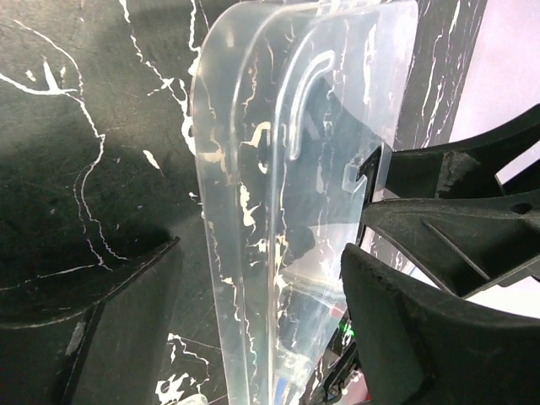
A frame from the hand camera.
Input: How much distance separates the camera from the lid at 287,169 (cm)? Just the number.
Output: 19.7
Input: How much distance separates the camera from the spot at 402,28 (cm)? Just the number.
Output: 24.3
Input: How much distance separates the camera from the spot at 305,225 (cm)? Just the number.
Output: 23.9
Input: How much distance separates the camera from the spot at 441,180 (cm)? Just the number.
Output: 23.6
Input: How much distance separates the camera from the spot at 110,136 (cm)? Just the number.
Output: 11.1
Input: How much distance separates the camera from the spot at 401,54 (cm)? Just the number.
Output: 25.7
